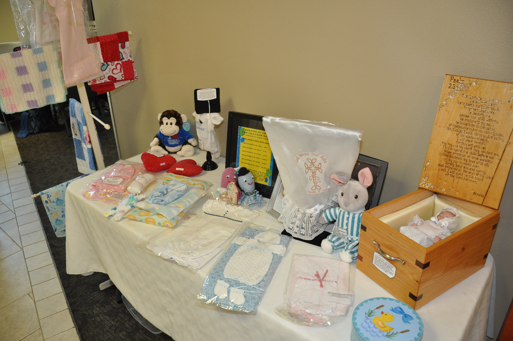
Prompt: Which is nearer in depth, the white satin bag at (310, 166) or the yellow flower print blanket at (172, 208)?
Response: The white satin bag

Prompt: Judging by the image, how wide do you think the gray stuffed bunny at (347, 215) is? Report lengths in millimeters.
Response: 117 millimeters

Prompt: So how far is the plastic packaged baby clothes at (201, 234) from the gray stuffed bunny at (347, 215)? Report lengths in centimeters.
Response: 48.0 centimeters

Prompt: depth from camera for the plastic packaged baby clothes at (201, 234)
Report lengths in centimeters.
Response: 129.5 centimeters

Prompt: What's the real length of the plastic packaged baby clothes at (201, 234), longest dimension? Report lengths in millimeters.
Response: 358 millimeters

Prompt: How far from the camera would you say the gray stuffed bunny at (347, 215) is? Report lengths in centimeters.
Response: 117.6 centimeters

